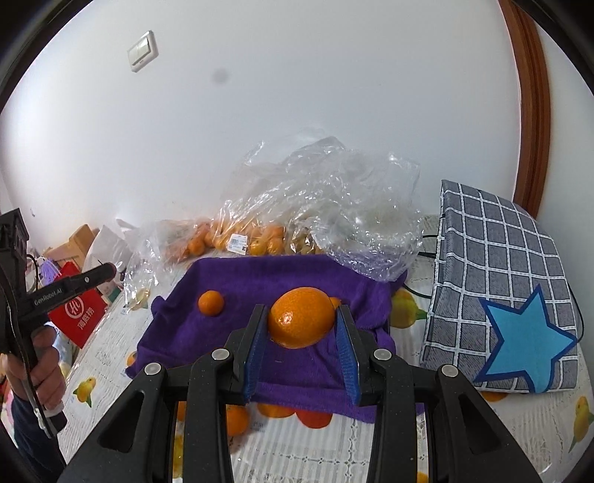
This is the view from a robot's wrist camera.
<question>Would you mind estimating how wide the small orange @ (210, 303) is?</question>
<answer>About 4.0 cm, judging by the image.</answer>
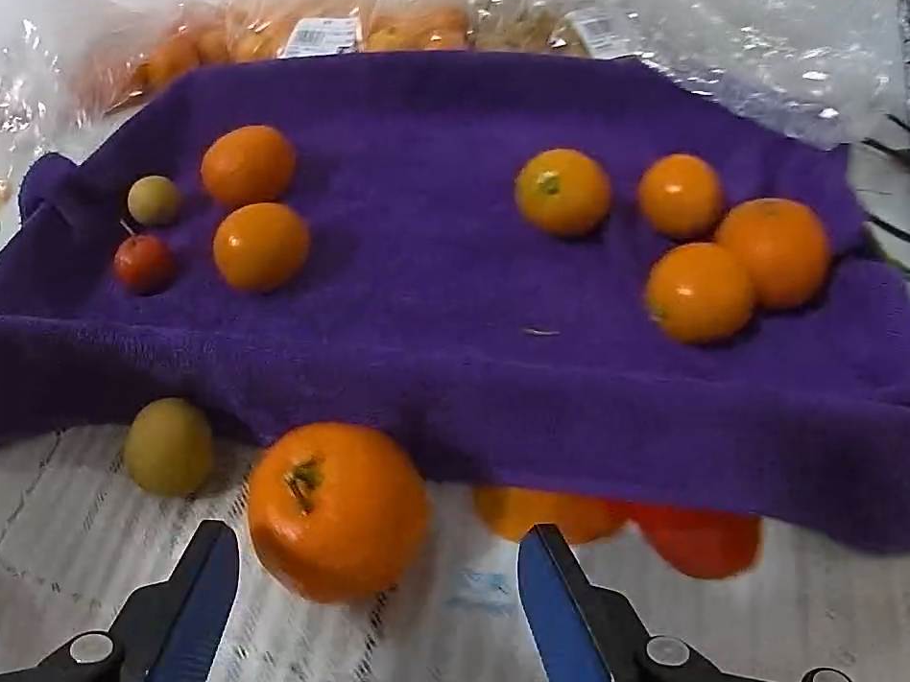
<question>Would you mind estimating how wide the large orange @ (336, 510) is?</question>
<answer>About 4.2 cm, judging by the image.</answer>
